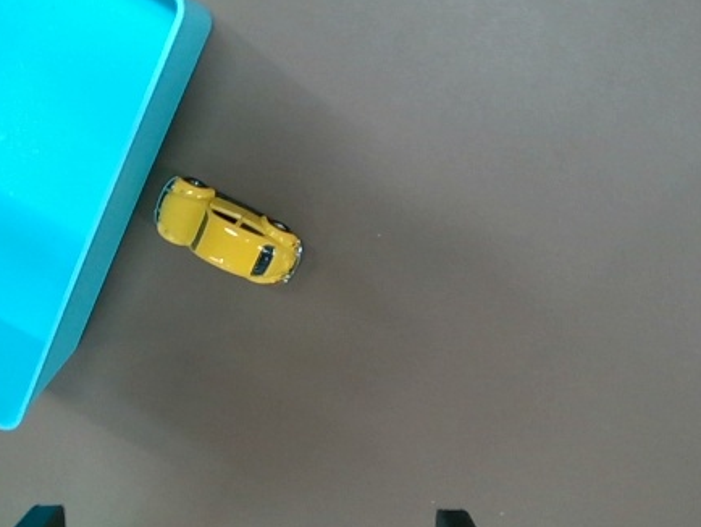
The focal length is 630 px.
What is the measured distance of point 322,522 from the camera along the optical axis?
1.819ft

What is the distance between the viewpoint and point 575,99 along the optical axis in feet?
1.425

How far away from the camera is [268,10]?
424 mm

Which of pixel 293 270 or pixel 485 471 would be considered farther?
pixel 485 471

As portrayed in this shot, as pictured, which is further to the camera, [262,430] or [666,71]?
[262,430]

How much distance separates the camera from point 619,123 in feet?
1.438

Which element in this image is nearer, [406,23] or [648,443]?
[406,23]

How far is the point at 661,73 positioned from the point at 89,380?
0.491m

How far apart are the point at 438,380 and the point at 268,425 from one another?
14.8cm

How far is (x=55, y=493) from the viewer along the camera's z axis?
0.561 m

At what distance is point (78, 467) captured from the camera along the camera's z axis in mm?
550

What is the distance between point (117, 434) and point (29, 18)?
13.55 inches

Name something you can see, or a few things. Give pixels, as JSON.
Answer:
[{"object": "bin", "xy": [130, 181]}]

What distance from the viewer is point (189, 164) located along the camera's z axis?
0.459 meters

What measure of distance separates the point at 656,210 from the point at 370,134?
0.206 metres

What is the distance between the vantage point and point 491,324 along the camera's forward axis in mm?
487

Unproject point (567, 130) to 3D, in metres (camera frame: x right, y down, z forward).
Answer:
(0.146, -0.090, 0.441)

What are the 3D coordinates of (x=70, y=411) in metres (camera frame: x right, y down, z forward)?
(-0.249, 0.132, 0.531)
